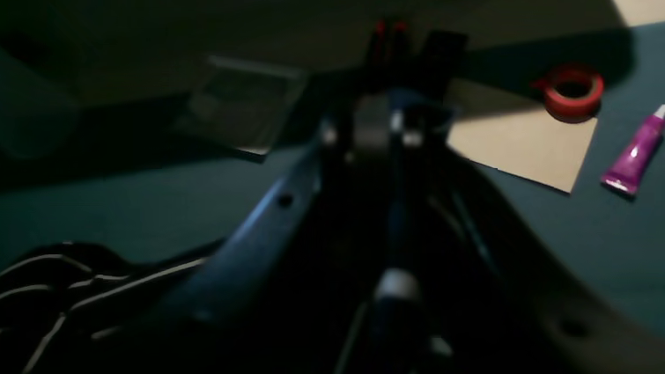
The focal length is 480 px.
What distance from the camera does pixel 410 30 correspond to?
45.1cm

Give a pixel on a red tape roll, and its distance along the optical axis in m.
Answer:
(571, 91), 0.376 m

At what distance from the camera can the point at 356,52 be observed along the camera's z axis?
463mm

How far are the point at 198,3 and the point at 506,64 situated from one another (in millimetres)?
310

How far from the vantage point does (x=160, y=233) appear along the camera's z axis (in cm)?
40.9

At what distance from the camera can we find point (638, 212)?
32.2cm

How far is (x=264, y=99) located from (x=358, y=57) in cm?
9.7

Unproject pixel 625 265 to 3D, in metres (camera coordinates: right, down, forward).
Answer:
(0.197, 0.053, 0.309)

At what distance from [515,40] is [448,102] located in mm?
93

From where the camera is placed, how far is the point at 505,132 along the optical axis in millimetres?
376

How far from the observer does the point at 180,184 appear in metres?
0.43

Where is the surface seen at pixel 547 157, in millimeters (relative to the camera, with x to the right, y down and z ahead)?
(166, -22, 357)

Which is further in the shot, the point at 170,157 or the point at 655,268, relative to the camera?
the point at 170,157

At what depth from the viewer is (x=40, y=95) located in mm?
475

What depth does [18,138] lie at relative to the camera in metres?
0.47

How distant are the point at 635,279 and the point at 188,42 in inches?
18.38

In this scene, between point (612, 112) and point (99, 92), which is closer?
point (612, 112)

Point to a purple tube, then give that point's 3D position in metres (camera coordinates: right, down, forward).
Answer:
(636, 151), at (0.224, -0.025, 0.332)
